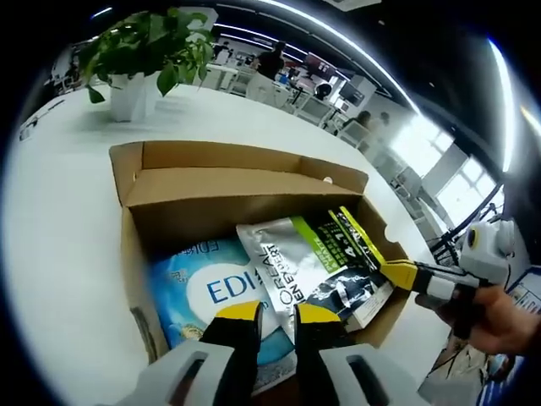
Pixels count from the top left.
Prompt: Estimate how far from the lens the cardboard shoe box at <245, 156> is.
A) 10.9 inches
B) 16.0 inches
C) 7.4 inches
D) 23.6 inches
Response: A) 10.9 inches

Prompt: between the spot at <152, 136> and the blue pack at <211, 288> which is further from camera
A) the spot at <152, 136>
B) the blue pack at <211, 288>
Response: A) the spot at <152, 136>

Prompt: Along the viewing direction, how far away is the spot at <161, 333>?
A) 6.3 inches
B) 1.5 inches
C) 3.1 inches
D) 13.0 inches
Response: C) 3.1 inches

Prompt: Which would the camera see as farther away: the spot at <418, 163> or the spot at <357, 266>?
A) the spot at <418, 163>
B) the spot at <357, 266>
Response: A) the spot at <418, 163>

Prompt: camera to the spot at <418, 151> distance pls
A) 65.9 inches
B) 127.4 inches
C) 34.1 inches
Response: B) 127.4 inches

Prompt: Could you work out the distance between the cardboard shoe box at <245, 156> and the blue pack at <211, 288>?
A) 24.7 inches
B) 14.6 inches
C) 8.7 inches
Response: C) 8.7 inches

Prompt: need distance the spot at <418, 151> to the spot at <161, 333>
A) 331.9 inches
B) 888.2 inches
C) 543.0 inches
D) 202.9 inches
Response: D) 202.9 inches

Prompt: In the actual world, the spot at <418, 163> is how far from the spot at <152, 136>?
A) 195.9 inches
B) 139.3 inches
Response: A) 195.9 inches

